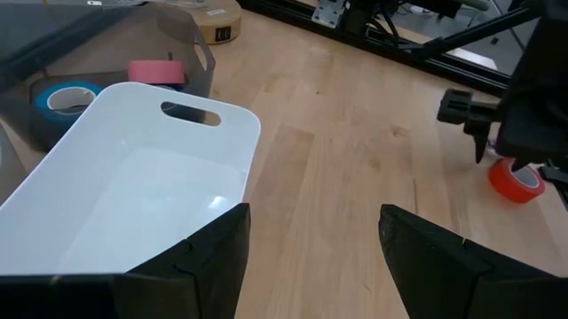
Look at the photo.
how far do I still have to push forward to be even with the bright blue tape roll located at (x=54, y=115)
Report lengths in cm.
I'd say 17.8 cm.
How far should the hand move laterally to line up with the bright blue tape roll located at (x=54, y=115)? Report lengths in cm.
About 23.6 cm to the left, I think.
